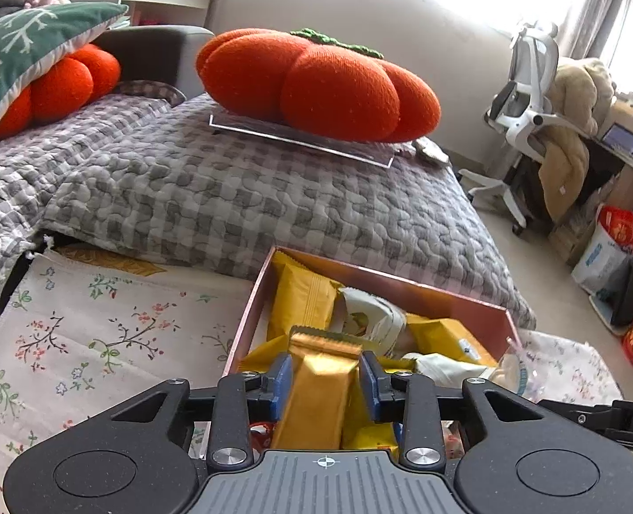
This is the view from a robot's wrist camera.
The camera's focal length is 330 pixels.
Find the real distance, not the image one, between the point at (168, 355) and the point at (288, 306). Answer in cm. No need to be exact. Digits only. 10
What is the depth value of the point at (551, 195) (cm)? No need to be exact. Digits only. 133
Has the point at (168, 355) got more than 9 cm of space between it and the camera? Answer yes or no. yes
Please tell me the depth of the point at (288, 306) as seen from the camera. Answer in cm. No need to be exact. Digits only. 24
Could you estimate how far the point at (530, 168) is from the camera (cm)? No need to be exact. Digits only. 148
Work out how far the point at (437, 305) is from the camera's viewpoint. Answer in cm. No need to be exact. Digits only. 30
